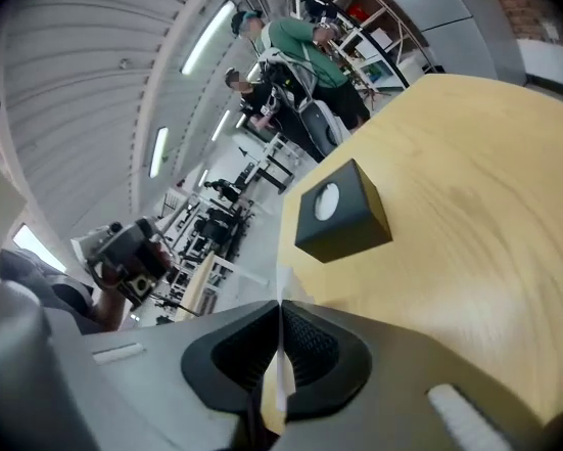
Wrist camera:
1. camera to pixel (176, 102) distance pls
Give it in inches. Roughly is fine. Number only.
87
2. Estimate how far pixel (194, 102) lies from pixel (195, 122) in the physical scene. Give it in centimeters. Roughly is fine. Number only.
70
